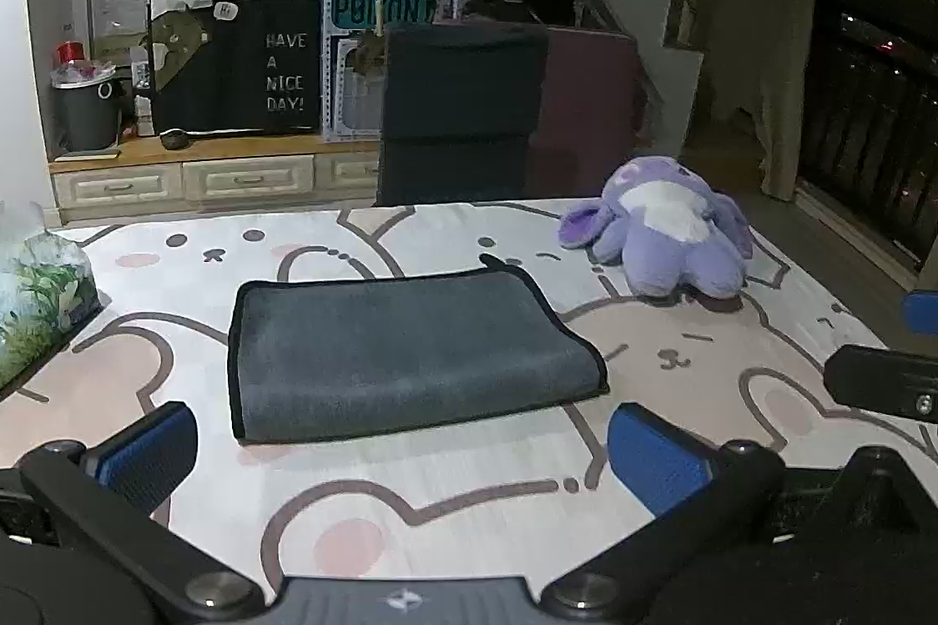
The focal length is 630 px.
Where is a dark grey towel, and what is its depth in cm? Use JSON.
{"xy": [378, 355], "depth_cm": 51.5}
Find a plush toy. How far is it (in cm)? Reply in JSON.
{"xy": [656, 220], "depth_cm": 64.6}
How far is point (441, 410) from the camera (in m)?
0.464
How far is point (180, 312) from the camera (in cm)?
56.2
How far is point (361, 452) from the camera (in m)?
0.441
